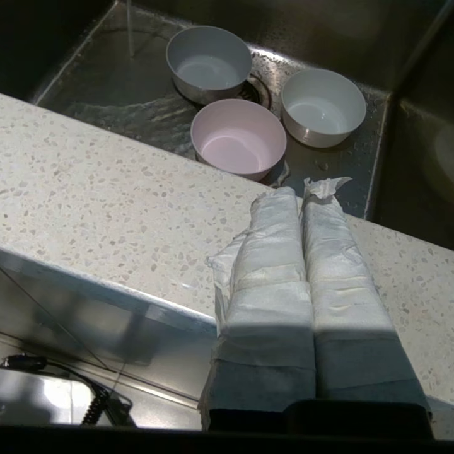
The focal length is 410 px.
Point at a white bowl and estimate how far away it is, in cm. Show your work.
Location: (321, 96)
Endpoints: (282, 108), (366, 108)
Size in pixels = 366 - 282 = 84 px
Actual size ≈ 12.1 cm
Depth = focal length * actual size / size in pixels = 410 * 12.1 / 84 = 59.1 cm
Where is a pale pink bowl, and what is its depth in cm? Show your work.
Location: (238, 130)
Endpoints: (193, 121), (284, 151)
Size in pixels = sqrt((284 - 193)^2 + (151 - 121)^2) = 96 px
Actual size ≈ 12.6 cm
Depth = focal length * actual size / size in pixels = 410 * 12.6 / 96 = 53.8 cm
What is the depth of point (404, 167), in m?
0.488
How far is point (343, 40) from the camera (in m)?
0.594
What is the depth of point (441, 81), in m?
0.473
